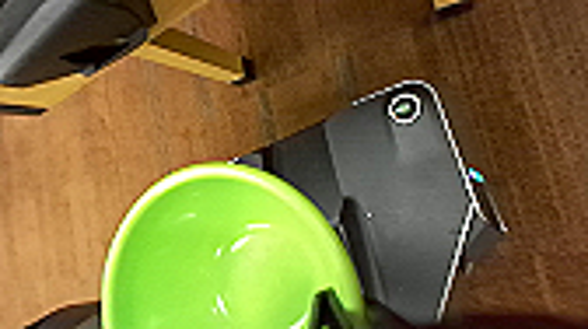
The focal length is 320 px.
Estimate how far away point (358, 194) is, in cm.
61.3
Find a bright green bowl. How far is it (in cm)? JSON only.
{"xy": [229, 264], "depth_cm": 16.7}
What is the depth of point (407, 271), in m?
0.55
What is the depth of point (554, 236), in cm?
69.0
